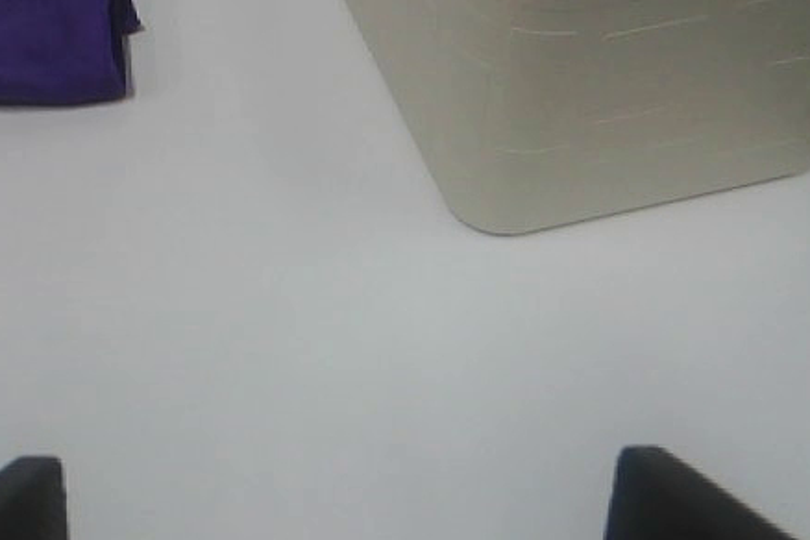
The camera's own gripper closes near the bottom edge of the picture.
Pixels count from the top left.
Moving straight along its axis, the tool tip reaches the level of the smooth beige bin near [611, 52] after two hundred seventy-four millimetres.
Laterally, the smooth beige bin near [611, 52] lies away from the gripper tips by one hundred sixteen millimetres right.
